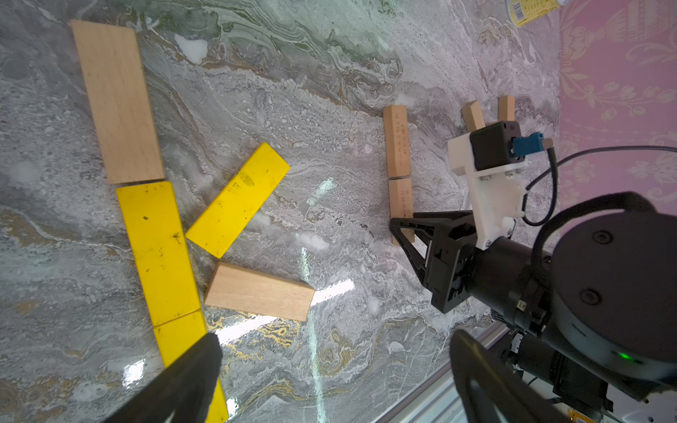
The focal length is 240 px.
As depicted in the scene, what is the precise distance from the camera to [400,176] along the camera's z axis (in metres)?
0.276

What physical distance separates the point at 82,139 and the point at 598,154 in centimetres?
86.8

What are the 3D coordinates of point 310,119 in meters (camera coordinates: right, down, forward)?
(-0.024, -0.080, 0.230)

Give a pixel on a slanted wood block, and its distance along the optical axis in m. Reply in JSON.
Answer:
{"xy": [260, 290], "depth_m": 0.198}

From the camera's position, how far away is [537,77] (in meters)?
0.478

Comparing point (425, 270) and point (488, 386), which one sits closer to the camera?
point (488, 386)

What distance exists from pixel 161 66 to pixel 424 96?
28.2 centimetres

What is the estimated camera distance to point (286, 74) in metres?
0.216

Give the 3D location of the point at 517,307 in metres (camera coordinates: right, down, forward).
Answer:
(0.134, 0.069, 0.175)

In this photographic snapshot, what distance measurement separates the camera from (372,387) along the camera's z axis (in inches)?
11.32

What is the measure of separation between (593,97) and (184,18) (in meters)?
0.795

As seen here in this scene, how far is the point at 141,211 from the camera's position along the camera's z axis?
15.5cm

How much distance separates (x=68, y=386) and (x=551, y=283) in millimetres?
288

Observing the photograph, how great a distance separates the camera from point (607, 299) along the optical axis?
3.95 inches

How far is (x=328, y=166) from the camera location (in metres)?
0.242

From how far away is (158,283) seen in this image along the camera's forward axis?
161 millimetres

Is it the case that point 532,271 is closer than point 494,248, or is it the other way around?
point 532,271

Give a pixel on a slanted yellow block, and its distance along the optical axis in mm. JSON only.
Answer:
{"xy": [238, 199], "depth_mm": 186}

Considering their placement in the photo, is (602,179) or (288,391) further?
(602,179)
